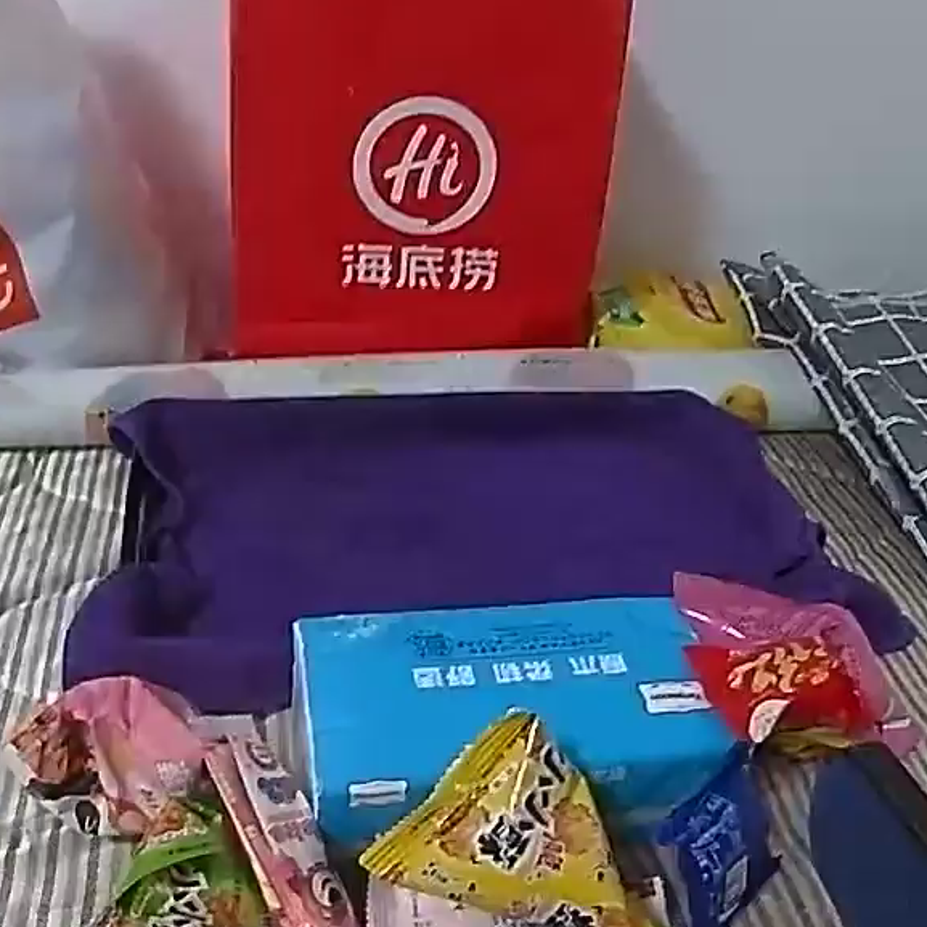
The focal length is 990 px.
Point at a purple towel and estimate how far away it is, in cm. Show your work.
Pixel: (270, 514)
Edge pixels: (129, 558), (821, 541)
Apparent size = √((821 − 129)² + (558 − 541)²) = 692 px
True size ≈ 33.7 cm
Depth = focal length × true size ÷ apparent size = 990 × 33.7 ÷ 692 = 48.2 cm
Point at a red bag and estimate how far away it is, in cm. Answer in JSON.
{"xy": [421, 116], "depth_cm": 54.3}
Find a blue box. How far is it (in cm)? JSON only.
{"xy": [396, 696], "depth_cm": 32.8}
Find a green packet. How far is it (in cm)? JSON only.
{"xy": [190, 892], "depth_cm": 27.8}
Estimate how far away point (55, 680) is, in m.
0.403
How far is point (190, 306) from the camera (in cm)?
62.4
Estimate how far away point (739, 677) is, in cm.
33.0
